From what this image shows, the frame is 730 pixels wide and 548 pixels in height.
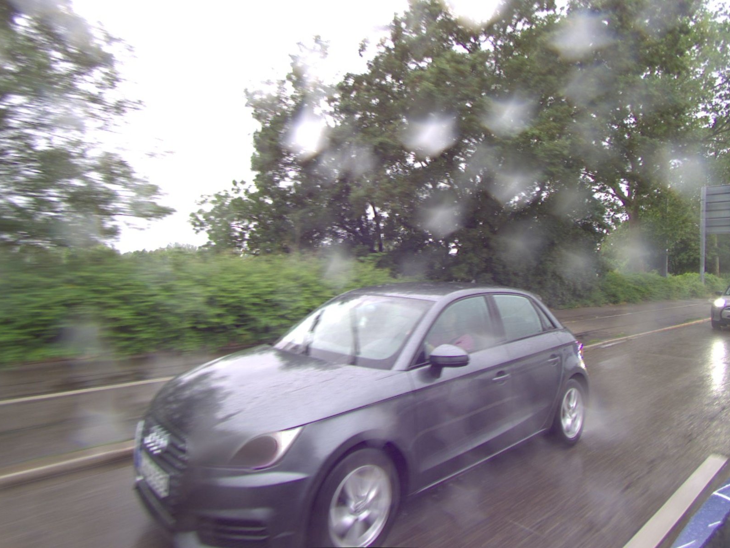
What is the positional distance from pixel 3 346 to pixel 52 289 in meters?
0.97

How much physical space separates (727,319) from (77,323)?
15.7 m

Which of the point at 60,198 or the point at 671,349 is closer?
the point at 60,198

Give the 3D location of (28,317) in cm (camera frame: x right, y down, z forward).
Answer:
(-485, 60, 653)

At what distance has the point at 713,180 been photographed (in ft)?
135

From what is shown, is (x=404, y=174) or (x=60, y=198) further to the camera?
(x=404, y=174)

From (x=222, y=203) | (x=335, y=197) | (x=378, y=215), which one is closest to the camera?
(x=378, y=215)

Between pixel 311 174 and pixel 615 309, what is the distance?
42.2 feet

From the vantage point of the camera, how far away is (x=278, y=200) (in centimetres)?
1867

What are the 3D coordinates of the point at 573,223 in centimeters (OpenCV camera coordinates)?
(866, -204, 1880)

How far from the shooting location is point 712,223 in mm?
33490

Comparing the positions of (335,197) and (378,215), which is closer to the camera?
(378,215)

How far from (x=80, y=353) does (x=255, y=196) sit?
41.5 feet

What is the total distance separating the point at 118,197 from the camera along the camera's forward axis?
27.0 feet

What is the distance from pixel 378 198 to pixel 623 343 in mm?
7013

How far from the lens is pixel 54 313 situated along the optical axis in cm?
666

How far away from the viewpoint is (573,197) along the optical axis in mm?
17488

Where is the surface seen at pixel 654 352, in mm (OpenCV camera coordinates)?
(5539, 1441, 8718)

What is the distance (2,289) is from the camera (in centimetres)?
662

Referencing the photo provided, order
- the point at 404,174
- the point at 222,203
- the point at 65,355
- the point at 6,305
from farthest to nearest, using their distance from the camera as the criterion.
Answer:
the point at 222,203, the point at 404,174, the point at 65,355, the point at 6,305

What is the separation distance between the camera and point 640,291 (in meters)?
22.4

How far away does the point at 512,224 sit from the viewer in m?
15.5

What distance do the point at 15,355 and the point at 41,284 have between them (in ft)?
3.47
